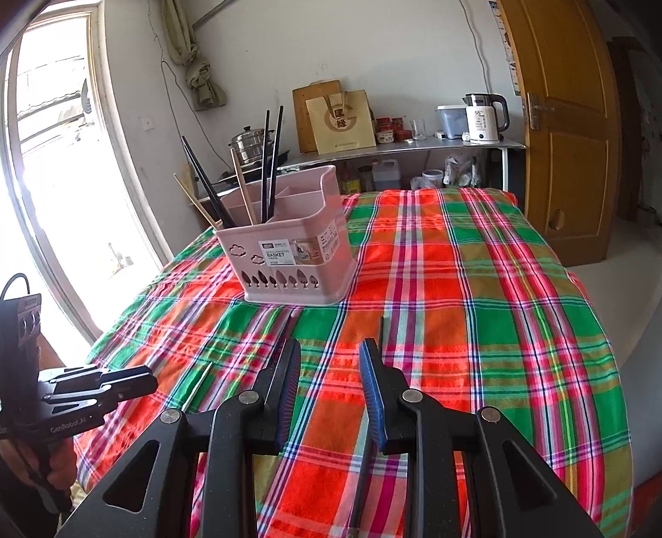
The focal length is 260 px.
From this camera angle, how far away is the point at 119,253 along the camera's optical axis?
2.932 metres

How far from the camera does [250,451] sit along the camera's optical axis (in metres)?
0.059

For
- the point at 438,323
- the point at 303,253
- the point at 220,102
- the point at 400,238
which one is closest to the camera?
the point at 438,323

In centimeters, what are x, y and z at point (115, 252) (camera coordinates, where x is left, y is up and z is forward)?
(322.8, 29.3, 295.2)

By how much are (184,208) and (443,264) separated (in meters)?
1.540

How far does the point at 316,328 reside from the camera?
0.275m

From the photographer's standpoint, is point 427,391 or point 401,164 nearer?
point 427,391

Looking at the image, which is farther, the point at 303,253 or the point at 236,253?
the point at 236,253

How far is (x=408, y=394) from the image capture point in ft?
0.251

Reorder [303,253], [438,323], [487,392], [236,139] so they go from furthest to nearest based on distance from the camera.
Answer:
[236,139]
[303,253]
[438,323]
[487,392]

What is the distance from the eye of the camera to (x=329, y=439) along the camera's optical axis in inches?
6.64

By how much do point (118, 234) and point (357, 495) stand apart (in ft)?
12.616

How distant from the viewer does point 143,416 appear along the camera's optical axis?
0.205 metres

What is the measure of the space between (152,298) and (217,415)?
1.582 feet

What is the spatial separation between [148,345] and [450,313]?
0.403 meters

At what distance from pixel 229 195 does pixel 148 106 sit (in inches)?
56.24

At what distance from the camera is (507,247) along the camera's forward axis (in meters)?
0.313

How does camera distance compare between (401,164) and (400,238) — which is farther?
(401,164)

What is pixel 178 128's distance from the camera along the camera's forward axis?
126.4 centimetres

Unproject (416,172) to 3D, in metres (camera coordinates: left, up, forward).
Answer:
(-0.523, 0.595, 1.483)

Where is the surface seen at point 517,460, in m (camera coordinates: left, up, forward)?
(-0.052, -0.051, 0.043)

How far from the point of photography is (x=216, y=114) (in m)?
1.523

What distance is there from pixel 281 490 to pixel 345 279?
0.245 metres
